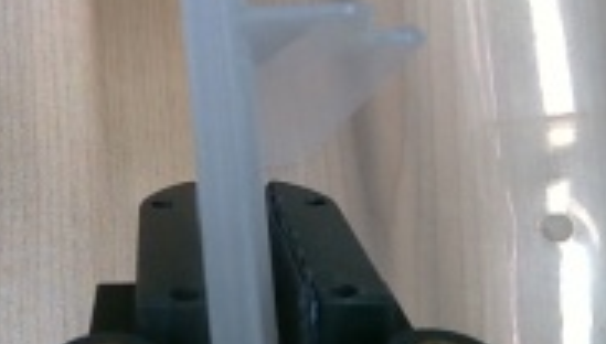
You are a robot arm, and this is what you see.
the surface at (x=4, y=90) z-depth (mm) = 158
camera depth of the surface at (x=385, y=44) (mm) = 168
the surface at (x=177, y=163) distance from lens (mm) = 161
